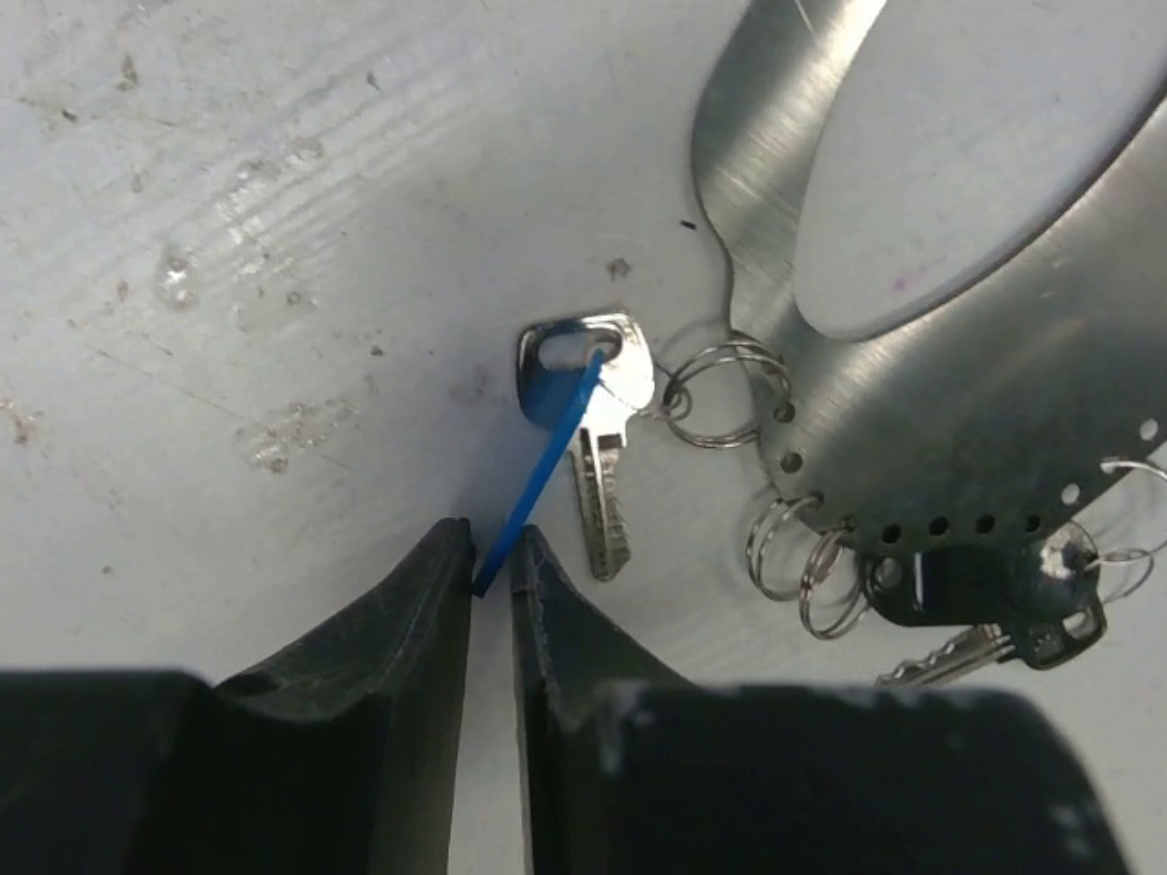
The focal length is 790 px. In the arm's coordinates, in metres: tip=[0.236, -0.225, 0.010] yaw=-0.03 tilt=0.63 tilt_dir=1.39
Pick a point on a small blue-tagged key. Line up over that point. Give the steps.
Small blue-tagged key: pixel (546, 391)
Where the gripper would land: (489, 531)
Offset right in the image ≈ 0.010 m
Offset up in the image ≈ 0.027 m
Image right, in the arm's axes = (cos(yaw), sin(yaw)) = (cos(-0.03), sin(-0.03)) = (1.000, -0.030)
Image up, in the arm's axes = (-sin(yaw), cos(yaw)) = (0.030, 1.000)
Move = offset right × image right + offset up × image up = 0.010 × (1.000, -0.030) + 0.027 × (0.030, 1.000) = (0.011, 0.027) m
New position = tip + move = (0.236, -0.225) + (0.011, 0.027) = (0.247, -0.198) m
Distance to move = √(0.011² + 0.027²) = 0.029 m
Lined up already (within 0.02 m)? 0.029 ≥ 0.02, so no
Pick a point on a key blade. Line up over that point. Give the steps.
Key blade: pixel (980, 646)
Where the gripper would land: (489, 531)
Offset right in the image ≈ 0.106 m
Offset up in the image ≈ -0.031 m
Image right, in the arm's axes = (cos(yaw), sin(yaw)) = (cos(-0.03), sin(-0.03)) = (1.000, -0.030)
Image up, in the arm's axes = (-sin(yaw), cos(yaw)) = (0.030, 1.000)
Move = offset right × image right + offset up × image up = 0.106 × (1.000, -0.030) + (-0.031) × (0.030, 1.000) = (0.105, -0.034) m
New position = tip + move = (0.236, -0.225) + (0.105, -0.034) = (0.341, -0.259) m
Distance to move = √(0.105² + (-0.034)²) = 0.110 m
Lined up already (within 0.02 m)? 0.110 ≥ 0.02, so no
